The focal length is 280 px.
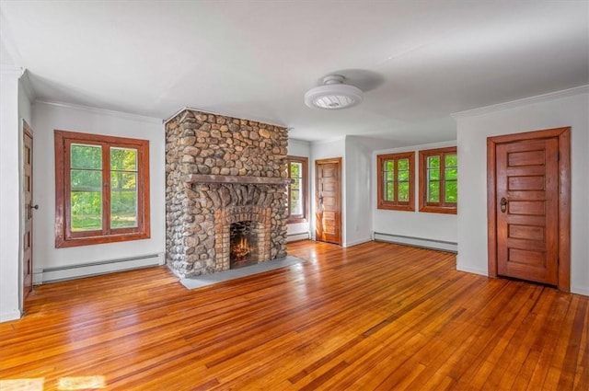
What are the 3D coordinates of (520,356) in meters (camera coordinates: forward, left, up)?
(2.13, -1.75, -1.24)

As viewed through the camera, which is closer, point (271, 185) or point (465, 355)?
point (465, 355)

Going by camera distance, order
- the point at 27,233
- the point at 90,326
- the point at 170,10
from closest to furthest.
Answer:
the point at 170,10, the point at 90,326, the point at 27,233

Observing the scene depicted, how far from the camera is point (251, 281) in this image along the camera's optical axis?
3.87 meters

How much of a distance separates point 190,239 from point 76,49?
2483 mm

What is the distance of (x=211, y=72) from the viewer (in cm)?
277

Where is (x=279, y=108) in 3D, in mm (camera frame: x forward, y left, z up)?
(3936, 217, 1247)

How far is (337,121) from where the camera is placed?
4.79 meters

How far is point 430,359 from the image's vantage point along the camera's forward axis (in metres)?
2.10

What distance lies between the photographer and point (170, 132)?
14.5ft

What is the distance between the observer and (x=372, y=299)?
10.6 ft

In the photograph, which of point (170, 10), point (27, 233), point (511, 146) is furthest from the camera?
point (511, 146)

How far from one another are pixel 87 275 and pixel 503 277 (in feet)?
19.6

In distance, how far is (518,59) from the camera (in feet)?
8.26

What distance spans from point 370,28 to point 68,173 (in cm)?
425

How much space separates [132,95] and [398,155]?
18.8 ft

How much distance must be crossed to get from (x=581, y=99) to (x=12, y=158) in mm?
6313

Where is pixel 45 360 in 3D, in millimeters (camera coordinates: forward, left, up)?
(2102, 1896, -1255)

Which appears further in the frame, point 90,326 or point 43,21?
point 90,326

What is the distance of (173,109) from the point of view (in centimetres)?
395

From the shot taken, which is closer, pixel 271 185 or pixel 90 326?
pixel 90 326

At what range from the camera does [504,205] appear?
3.88 meters

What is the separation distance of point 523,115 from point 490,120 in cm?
37
